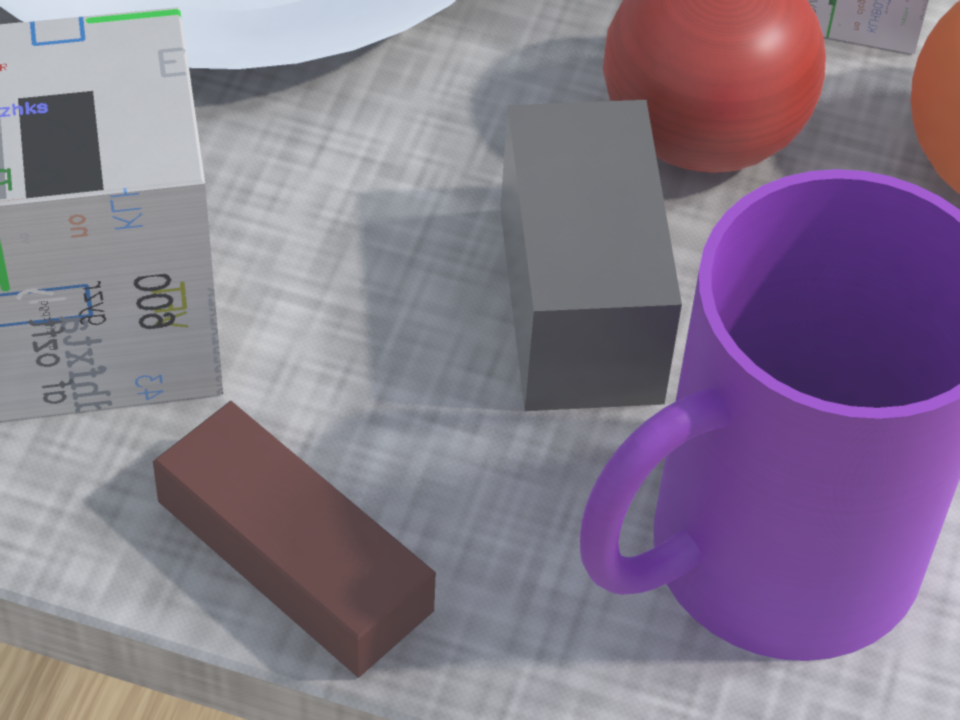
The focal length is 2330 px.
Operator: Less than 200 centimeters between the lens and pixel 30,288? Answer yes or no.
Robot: yes
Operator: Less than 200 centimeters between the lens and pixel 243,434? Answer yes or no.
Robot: yes
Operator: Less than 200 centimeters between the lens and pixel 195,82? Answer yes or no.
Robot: yes
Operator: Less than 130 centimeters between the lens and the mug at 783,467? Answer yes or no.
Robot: yes
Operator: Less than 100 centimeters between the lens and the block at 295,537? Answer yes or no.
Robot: yes
